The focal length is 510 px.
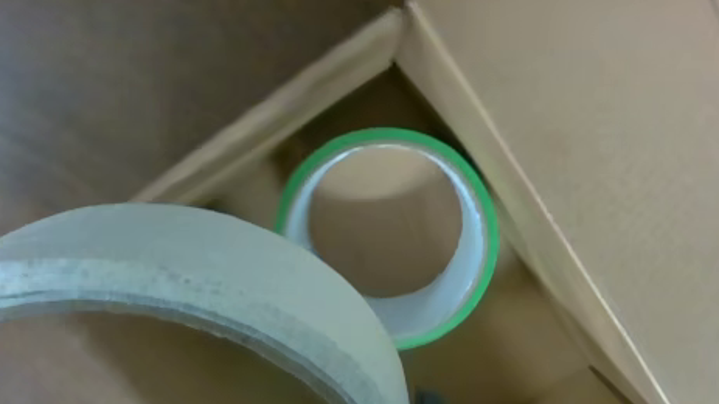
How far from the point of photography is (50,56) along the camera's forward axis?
0.823ft

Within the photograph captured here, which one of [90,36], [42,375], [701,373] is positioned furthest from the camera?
[42,375]

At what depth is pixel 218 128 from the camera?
9.88 inches

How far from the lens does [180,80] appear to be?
0.818 ft

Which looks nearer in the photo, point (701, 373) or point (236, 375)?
point (701, 373)

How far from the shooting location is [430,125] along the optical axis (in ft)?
0.801

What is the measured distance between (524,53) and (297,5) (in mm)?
121

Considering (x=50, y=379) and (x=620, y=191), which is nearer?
(x=620, y=191)

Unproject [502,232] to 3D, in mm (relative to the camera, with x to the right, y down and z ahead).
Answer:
(73, 15, 252)

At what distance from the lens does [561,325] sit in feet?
0.837

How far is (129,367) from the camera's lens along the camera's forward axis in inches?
10.52

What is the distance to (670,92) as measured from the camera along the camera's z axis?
0.179 meters

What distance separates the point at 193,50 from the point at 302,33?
52 millimetres

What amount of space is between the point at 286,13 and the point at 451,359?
19.1cm

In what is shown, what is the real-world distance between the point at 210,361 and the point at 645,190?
22.0 cm

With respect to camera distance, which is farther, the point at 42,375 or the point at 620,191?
the point at 42,375

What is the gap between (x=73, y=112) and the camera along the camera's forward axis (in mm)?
253

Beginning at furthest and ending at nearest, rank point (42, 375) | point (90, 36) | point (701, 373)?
1. point (42, 375)
2. point (90, 36)
3. point (701, 373)

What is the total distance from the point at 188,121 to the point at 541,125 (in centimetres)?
16.7

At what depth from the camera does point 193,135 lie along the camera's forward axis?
25.2 cm

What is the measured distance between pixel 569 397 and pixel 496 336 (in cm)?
4.7

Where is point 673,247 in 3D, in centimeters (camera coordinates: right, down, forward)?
(11.1, 1.6, 17.0)

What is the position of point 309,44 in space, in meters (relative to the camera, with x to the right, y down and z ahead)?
(-0.023, -0.074, 0.244)
